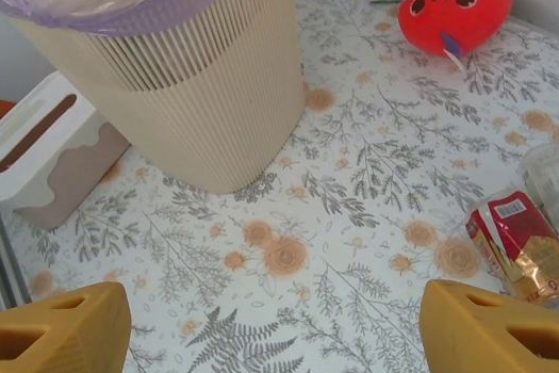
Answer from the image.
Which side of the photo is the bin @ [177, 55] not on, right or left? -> right
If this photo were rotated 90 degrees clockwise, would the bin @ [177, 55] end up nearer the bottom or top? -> top
